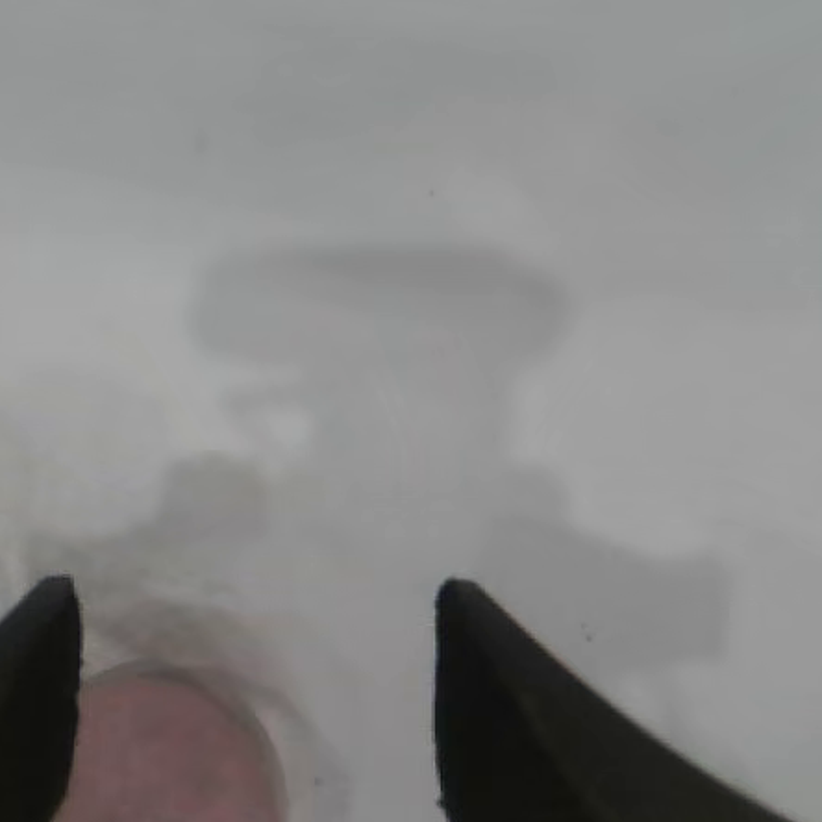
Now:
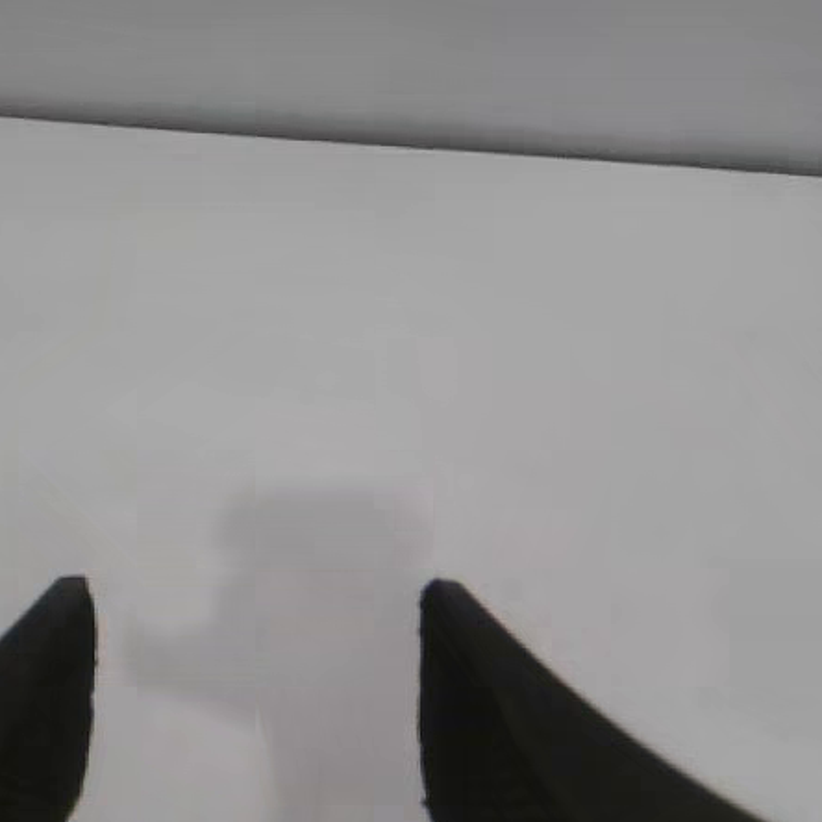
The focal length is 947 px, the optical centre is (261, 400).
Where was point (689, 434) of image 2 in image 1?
out of view
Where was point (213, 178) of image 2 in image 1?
out of view
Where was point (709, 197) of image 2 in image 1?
out of view
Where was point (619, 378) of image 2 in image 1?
out of view
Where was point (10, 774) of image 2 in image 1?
on the gripper
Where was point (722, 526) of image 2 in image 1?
out of view
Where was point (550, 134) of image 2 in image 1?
out of view
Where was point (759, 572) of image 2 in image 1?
out of view
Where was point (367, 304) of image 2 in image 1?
out of view
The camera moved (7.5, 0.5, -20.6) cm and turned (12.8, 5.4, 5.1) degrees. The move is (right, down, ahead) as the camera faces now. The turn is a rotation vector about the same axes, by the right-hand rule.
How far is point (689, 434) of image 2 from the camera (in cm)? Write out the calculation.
Match in image 1: out of view, so can't triangulate
Estimated depth ≈ 45.1 cm
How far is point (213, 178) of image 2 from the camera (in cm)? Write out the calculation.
Match in image 1: out of view, so can't triangulate
Estimated depth ≈ 49.9 cm
